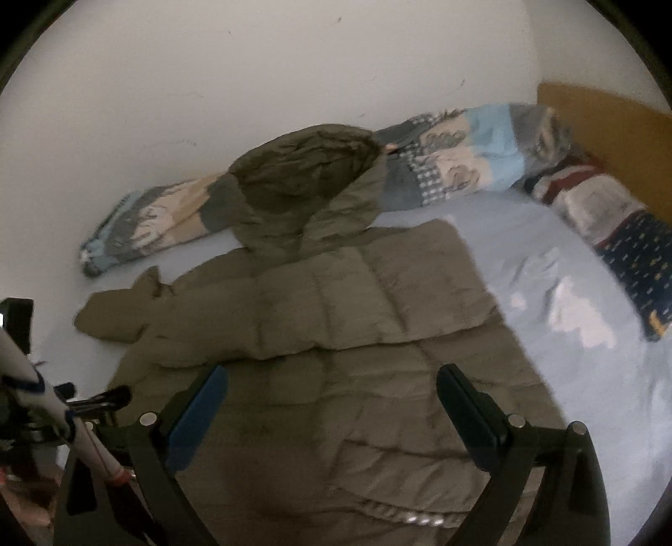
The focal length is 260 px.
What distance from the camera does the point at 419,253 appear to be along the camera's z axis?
307 mm

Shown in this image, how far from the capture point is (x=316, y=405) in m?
0.20

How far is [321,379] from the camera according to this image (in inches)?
8.69

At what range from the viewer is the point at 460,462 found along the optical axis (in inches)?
5.38

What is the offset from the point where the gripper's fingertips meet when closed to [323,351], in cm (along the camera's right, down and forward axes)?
(-0.8, 2.3, 11.6)

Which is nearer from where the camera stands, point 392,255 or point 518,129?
point 392,255

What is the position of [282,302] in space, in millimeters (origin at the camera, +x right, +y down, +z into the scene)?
(-53, 14, 281)

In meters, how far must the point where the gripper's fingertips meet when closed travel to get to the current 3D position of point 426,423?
0.10

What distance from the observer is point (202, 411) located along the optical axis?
7.9cm

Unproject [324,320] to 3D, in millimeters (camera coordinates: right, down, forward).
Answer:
(-7, 30, 252)

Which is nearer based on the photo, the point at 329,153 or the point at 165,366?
the point at 165,366

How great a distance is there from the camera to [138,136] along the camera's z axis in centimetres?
82.8

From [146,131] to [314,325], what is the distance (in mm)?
1298

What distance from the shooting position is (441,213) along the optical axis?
19.62 inches

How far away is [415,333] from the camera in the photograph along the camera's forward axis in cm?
23.8

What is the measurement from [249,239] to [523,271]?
0.47m

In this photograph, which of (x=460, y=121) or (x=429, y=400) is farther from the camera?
(x=460, y=121)

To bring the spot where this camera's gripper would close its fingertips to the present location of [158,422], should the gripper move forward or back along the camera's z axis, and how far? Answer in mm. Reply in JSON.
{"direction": "back", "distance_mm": 69}

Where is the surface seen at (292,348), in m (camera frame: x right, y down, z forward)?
(-0.036, 0.055, 0.239)

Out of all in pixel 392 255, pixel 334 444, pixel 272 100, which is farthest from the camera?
pixel 272 100

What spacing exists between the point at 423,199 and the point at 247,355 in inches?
18.81

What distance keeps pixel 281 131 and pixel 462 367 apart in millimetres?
1016

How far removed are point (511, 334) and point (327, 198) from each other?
390 millimetres

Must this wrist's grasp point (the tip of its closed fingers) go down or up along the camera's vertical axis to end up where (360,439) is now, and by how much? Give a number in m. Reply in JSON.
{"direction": "down", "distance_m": 0.076}

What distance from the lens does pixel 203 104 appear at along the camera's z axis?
2.559 ft

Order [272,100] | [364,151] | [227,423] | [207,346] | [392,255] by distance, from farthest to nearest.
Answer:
[272,100]
[364,151]
[392,255]
[207,346]
[227,423]

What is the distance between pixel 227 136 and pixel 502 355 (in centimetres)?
114.1
